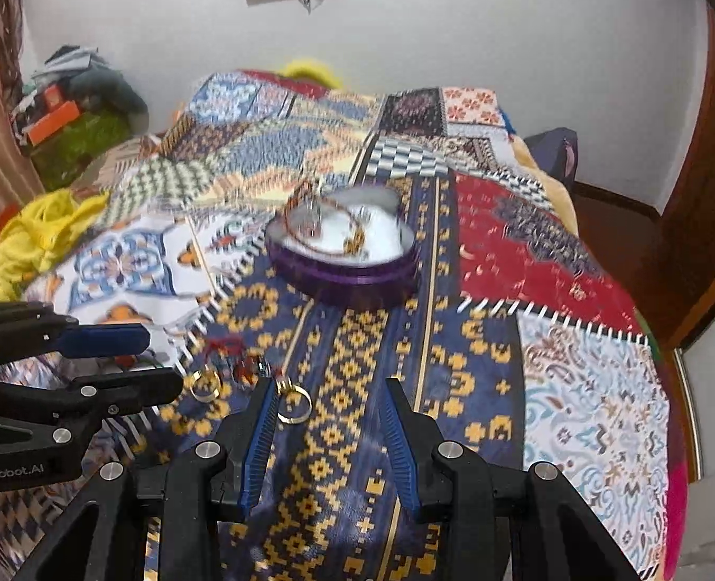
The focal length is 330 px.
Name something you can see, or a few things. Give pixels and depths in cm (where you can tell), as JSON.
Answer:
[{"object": "gold ring", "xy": [295, 405]}, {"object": "purple heart box", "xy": [340, 270], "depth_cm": 17.8}, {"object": "yellow cloth", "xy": [33, 238]}, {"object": "bedspread", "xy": [593, 402], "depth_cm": 13.1}]

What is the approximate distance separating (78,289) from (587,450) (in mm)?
337

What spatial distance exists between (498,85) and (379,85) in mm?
530

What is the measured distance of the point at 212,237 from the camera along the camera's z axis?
0.268 metres

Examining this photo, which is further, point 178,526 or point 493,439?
point 493,439

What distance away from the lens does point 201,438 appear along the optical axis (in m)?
0.136

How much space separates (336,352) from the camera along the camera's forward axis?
6.73 inches

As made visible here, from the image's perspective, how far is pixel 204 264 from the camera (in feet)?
0.795

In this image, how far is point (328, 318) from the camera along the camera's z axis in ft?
0.619

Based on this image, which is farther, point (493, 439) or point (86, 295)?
point (86, 295)

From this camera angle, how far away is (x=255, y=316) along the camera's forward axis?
197 millimetres

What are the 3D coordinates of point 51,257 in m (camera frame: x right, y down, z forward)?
(-0.576, -0.076, 0.414)

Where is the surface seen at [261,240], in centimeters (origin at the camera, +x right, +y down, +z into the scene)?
(-7.8, -4.2, 26.0)

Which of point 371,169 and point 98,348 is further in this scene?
point 371,169

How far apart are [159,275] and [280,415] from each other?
15.4cm

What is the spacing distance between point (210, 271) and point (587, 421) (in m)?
0.267

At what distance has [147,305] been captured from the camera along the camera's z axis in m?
0.194

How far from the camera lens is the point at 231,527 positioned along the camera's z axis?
103 millimetres
